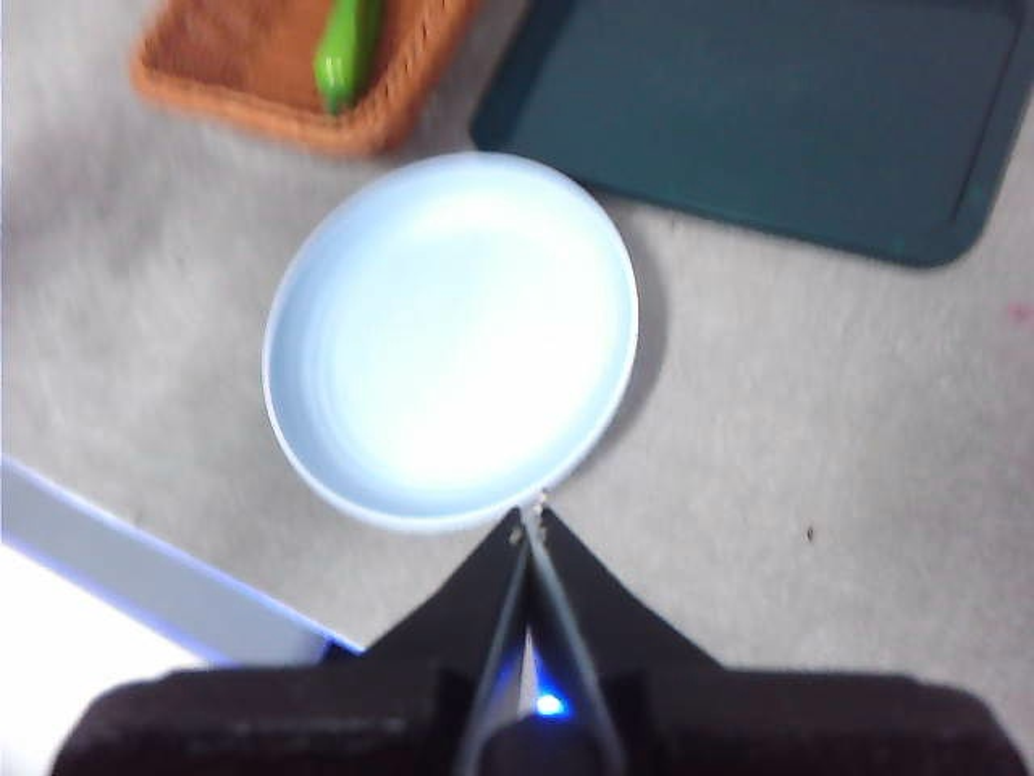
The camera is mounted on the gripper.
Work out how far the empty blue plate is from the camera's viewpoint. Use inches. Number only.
15.3
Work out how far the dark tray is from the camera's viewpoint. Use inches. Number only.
14.7
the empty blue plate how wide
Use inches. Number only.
7.8
